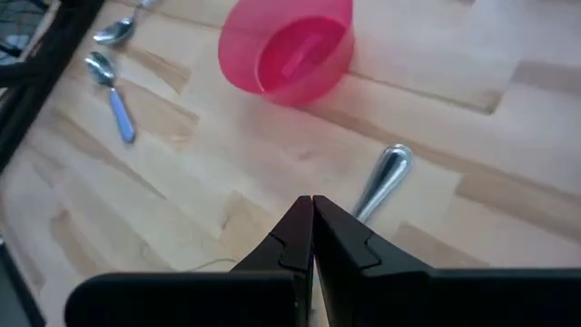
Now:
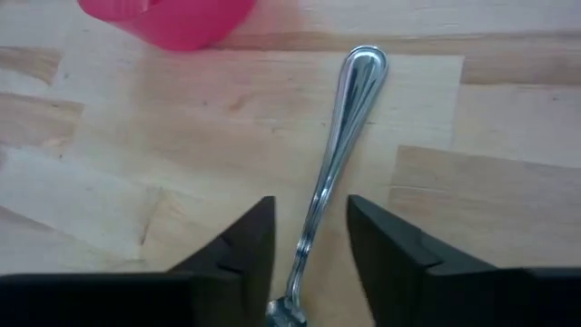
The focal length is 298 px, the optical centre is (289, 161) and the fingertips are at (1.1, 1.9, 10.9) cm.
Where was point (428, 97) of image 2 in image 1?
[431, 195]
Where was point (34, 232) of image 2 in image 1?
[153, 196]
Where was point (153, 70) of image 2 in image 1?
[255, 111]
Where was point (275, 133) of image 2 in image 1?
[325, 185]
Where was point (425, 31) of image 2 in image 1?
[443, 148]
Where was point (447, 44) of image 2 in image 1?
[455, 162]
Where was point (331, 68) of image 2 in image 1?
[373, 151]
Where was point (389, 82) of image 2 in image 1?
[409, 176]
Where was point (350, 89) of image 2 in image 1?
[384, 172]
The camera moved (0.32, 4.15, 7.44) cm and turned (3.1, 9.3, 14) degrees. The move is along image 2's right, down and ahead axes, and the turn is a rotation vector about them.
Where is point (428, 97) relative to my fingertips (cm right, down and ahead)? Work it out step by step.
In image 1: (431, 195)
Lens distortion: small
Corrected for the turn = (431, 195) rotated by (-3.1, -9.3, -14) degrees = (382, 181)
Disparity in y = 181 - 97 = 84 px
Pixels from centre = 181 - 161 = 20 px
Depth = (focal length * move down - pixels from centre * move ahead) / disparity = (298 * 4.15 - 20 * 7.44) / 84 = (1236.7 - 148.8) / 84 = 1087.9 / 84 = 13.0 cm
Right of the camera = (x - centre x) * depth / focal length = (428 - 289) * 13.0 / 298 = 6.1 cm
Down from the camera = (y - centre y) * depth / focal length = (97 - 161) * 13.0 / 298 = -2.8 cm
From the fingertips = (right, down, depth) - fingertips = (6.1, -2.8, 13.0) - (1.1, 1.9, 10.9) = (5.0, -4.7, 2.1) cm
Between the fingers? no
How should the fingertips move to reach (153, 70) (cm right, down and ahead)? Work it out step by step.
In image 1: (255, 111)
Lens distortion: small
Corrected for the turn = (255, 111) rotated by (-3.1, -9.3, -14) degrees = (196, 142)
Disparity in y = 142 - 70 = 72 px
Pixels from centre = 142 - 161 = -19 px
Depth = (focal length * move down - pixels from centre * move ahead) / disparity = (298 * 4.15 - (-19) * 7.44) / 72 = (1236.7 - (-141.36)) / 72 = 1378.06 / 72 = 19.1 cm
Right of the camera = (x - centre x) * depth / focal length = (153 - 289) * 19.1 / 298 = -8.7 cm
Down from the camera = (y - centre y) * depth / focal length = (70 - 161) * 19.1 / 298 = -5.8 cm
From the fingertips = (right, down, depth) - fingertips = (-8.7, -5.8, 19.1) - (1.1, 1.9, 10.9) = (-9.8, -7.7, 8.2) cm
Between the fingers? no
